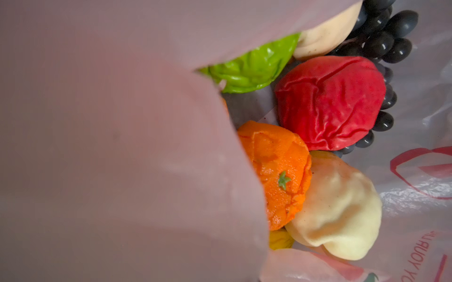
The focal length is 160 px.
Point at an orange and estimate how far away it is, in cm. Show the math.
Position in the image: (276, 171)
Edges: (267, 124), (296, 212)
Size in the image = sqrt((296 - 267)^2 + (212 - 124)^2) = 93 px
Actual size ≈ 6.2 cm
Depth = focal length * actual size / size in the image = 160 * 6.2 / 93 = 10.7 cm
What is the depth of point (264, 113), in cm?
13.7
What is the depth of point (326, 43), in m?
0.13
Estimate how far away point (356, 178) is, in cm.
12.5
